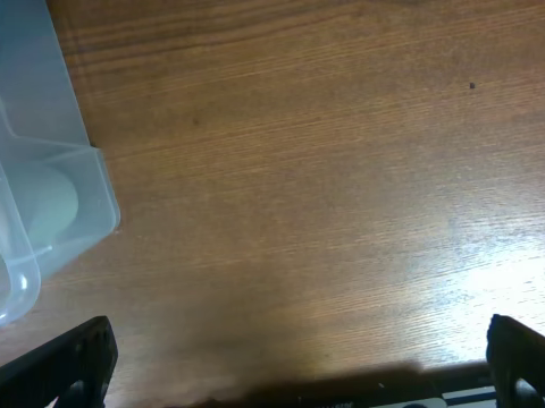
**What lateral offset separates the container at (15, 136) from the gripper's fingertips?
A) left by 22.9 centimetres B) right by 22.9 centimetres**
A

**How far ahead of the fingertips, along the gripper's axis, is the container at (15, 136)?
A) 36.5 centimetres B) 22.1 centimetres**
B

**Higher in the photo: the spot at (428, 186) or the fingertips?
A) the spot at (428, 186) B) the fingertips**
A

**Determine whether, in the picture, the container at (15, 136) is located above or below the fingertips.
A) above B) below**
A

